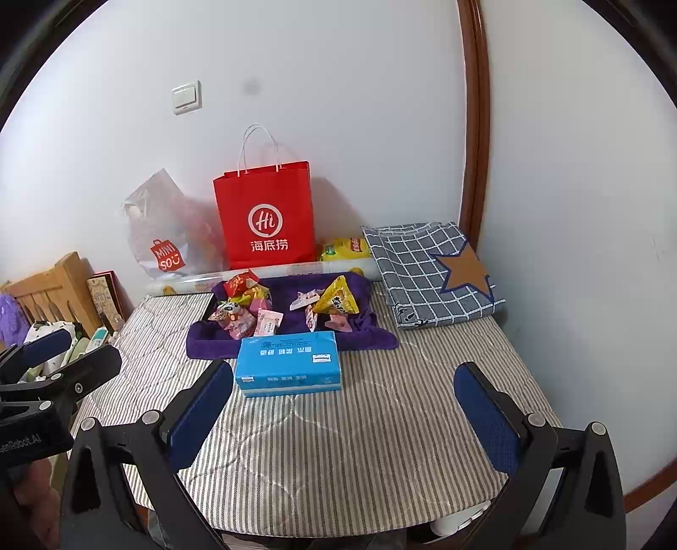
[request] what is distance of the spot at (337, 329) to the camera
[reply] ~48.0 centimeters.
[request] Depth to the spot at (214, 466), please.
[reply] ~26.4 centimeters.
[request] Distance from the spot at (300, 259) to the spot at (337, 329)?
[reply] ~24.0 centimeters.
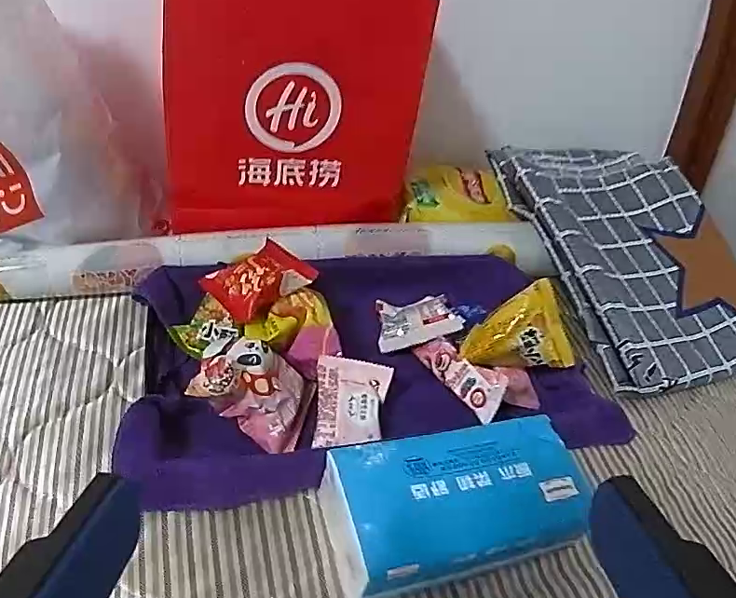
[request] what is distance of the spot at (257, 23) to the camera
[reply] ~42.3 centimeters.
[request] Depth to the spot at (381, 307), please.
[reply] ~51.2 centimeters.
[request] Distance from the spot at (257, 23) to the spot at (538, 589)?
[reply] ~46.9 centimeters.
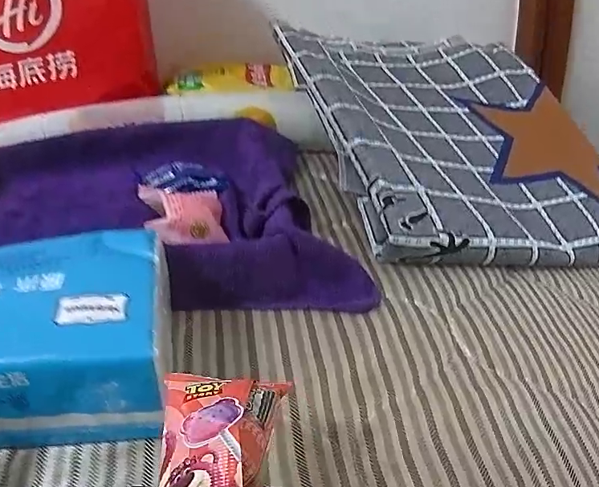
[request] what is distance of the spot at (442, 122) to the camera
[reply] ~42.2 centimeters.
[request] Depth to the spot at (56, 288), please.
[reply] ~17.8 centimeters.
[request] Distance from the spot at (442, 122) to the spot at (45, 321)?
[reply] ~36.7 centimeters.
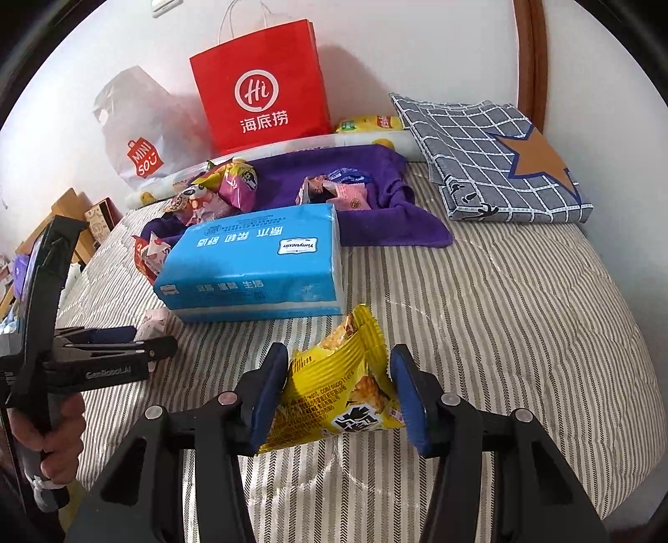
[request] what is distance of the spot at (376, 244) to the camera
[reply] ~25.3 centimeters.
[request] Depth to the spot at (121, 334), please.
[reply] ~18.5 centimeters.
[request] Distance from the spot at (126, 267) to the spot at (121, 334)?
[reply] ~18.5 centimeters.
